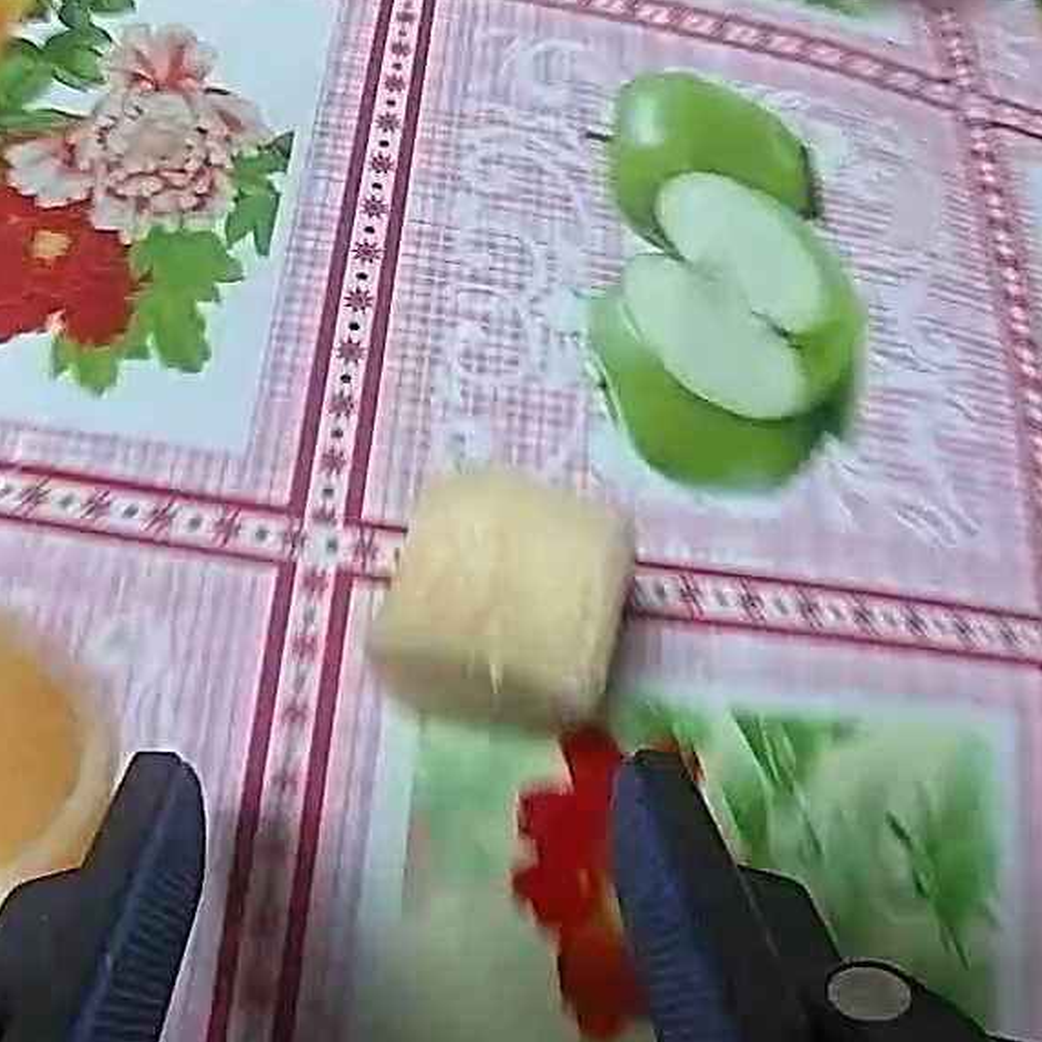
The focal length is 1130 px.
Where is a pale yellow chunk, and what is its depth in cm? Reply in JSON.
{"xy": [515, 572], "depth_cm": 12.8}
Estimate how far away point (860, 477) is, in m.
0.171
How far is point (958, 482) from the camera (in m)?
0.173
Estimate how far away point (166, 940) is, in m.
0.101
